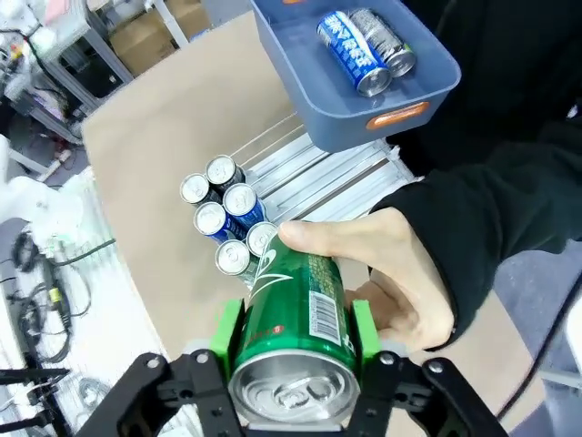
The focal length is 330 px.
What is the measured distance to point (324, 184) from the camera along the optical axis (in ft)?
2.04

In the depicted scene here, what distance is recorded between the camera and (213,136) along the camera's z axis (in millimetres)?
692

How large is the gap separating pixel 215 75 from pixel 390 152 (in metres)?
0.46

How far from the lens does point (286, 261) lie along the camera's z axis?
16.9 cm

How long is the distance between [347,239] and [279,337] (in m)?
0.10

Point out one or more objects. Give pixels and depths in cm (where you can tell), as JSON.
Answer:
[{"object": "blue plastic bin", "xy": [365, 114], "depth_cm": 31.8}, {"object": "white wire dispenser", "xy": [310, 168]}, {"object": "green Chilsung can", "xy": [293, 315], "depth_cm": 11.7}]

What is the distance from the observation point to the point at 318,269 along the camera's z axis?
163mm

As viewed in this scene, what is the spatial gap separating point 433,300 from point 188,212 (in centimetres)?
55.5

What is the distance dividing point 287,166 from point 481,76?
0.40 meters

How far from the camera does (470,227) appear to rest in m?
0.20

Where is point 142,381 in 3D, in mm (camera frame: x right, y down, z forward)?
(-47, 49, 88)

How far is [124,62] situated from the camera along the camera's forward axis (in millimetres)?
1619

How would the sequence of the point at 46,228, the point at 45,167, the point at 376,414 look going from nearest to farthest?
1. the point at 376,414
2. the point at 46,228
3. the point at 45,167

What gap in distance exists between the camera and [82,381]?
722 millimetres

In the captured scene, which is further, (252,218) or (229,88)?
(229,88)

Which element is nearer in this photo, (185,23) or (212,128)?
(212,128)

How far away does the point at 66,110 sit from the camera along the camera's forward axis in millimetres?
1670

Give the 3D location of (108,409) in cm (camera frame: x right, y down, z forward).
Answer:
(-5.3, 5.3, 7.5)
